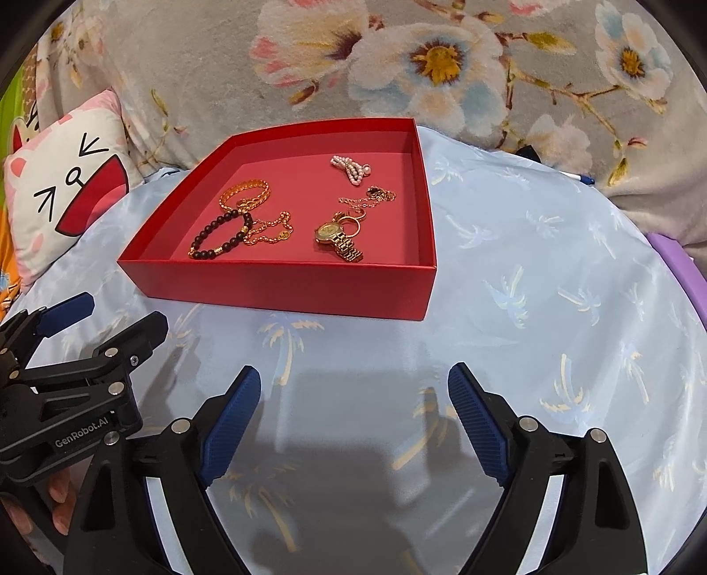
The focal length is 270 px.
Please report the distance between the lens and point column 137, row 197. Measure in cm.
33.2 centimeters

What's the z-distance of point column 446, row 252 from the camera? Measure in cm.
20.8 centimeters

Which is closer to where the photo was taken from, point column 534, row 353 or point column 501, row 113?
Point column 534, row 353

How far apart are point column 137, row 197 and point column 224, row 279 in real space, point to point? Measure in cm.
37.4 centimeters

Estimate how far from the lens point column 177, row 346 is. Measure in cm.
16.0 centimeters

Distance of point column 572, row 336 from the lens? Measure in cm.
14.9 centimeters

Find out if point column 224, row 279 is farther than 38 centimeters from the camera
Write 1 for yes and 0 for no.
0

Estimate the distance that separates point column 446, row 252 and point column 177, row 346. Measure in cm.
21.4 centimeters

